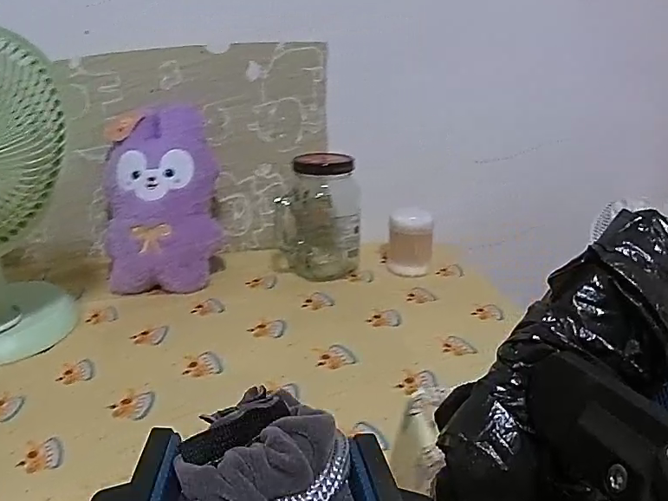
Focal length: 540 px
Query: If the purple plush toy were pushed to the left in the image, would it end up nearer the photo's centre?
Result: no
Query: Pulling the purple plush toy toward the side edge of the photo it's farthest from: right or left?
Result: right
